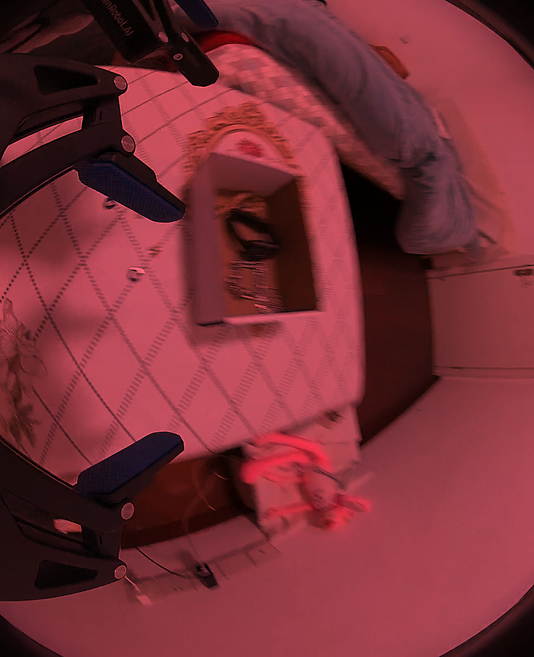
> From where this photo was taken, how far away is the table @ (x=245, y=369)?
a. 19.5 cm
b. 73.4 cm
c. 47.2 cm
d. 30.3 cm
d
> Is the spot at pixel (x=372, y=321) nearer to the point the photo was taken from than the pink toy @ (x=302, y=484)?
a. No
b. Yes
a
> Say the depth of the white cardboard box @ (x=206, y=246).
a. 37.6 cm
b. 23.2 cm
b
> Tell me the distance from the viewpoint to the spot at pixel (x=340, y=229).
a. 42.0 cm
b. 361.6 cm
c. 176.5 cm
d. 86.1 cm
a
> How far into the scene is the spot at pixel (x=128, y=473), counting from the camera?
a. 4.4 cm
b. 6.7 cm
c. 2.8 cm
b
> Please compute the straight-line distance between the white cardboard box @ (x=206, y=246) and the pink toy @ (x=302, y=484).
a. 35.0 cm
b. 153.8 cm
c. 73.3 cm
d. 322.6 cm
c
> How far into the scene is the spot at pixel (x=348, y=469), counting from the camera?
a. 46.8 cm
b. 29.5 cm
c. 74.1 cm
c
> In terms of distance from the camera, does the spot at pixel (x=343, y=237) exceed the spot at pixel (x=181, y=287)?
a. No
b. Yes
b
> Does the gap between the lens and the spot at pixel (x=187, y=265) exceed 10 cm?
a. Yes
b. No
a
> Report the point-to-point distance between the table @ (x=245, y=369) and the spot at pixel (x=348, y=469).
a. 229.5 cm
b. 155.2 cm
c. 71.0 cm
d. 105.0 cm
c
